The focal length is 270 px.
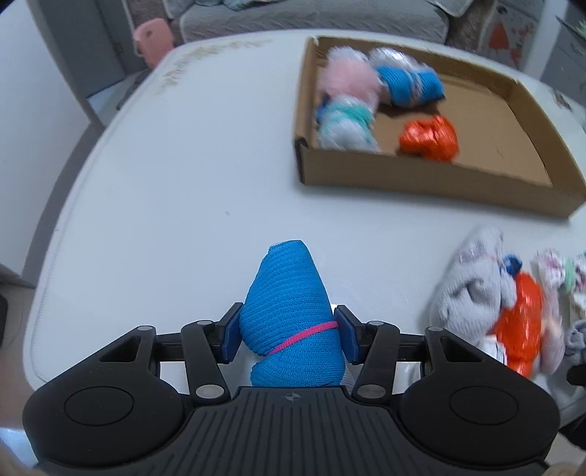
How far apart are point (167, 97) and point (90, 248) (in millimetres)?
241

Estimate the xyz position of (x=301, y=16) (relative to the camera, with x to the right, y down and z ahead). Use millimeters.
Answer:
(39, -922, 792)

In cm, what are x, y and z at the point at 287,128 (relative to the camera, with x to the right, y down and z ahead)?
(-0.5, -12.5, 26.5)

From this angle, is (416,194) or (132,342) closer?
(132,342)

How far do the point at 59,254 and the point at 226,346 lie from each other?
266 millimetres

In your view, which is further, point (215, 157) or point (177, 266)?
point (215, 157)

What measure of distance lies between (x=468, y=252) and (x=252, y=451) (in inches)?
6.91

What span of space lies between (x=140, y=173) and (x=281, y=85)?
0.663 ft

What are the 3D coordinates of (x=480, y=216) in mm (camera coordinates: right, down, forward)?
(173, -29, 207)

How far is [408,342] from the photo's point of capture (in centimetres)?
9.2

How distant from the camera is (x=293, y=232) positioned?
8.32 inches

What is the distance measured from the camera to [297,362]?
10.9cm

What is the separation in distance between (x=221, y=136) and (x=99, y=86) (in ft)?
6.77

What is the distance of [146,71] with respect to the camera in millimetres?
1360

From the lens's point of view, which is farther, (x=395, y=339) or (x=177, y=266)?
(x=177, y=266)

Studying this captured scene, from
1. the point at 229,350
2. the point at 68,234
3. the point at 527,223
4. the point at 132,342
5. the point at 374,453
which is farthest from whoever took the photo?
the point at 68,234

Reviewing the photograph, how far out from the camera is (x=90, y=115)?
38.17 inches

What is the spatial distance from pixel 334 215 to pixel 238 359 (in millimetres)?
131

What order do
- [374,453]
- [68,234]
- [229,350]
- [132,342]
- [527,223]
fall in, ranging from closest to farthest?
[374,453] < [132,342] < [229,350] < [527,223] < [68,234]

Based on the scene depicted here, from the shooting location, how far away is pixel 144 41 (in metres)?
0.63

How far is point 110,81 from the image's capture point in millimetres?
1384

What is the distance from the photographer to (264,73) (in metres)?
0.32

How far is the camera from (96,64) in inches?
47.47
